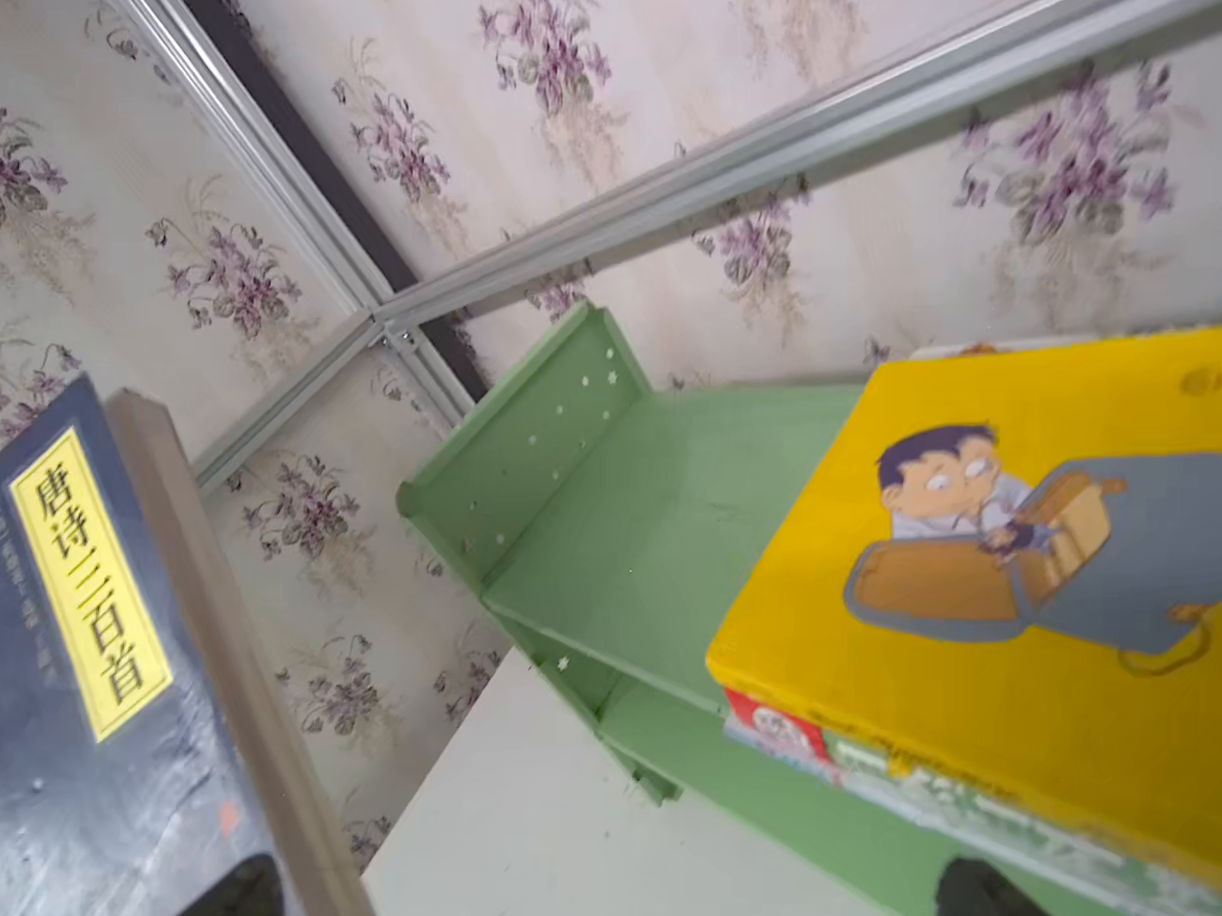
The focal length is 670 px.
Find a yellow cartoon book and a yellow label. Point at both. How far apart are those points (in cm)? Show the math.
Yellow cartoon book: pixel (1161, 581), depth ≈ 16.9 cm
Yellow label: pixel (115, 648), depth ≈ 21.2 cm
Offset across the image ≈ 29.5 cm
Depth offset = 21.2 − 16.9 = 4.3 cm
Straight-line distance = √(offset across the image² + depth offset²) = √(29.5² + 4.3²) = 29.8 cm
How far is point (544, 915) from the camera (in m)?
0.573
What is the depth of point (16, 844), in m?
0.206
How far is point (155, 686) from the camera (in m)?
0.206
